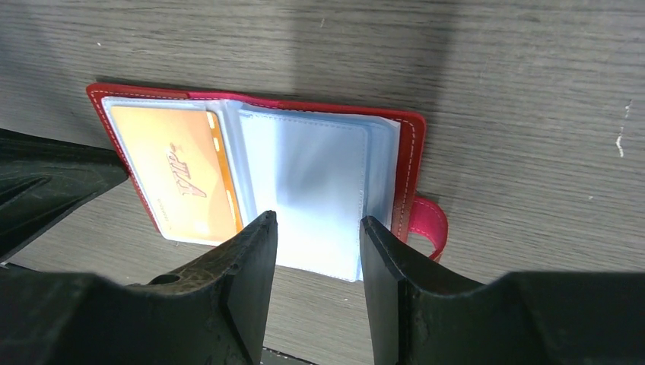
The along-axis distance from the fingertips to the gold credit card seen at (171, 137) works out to 3.3 cm.
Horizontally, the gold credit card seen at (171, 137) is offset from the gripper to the left.
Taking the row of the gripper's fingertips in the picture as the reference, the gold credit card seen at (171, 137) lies above it.
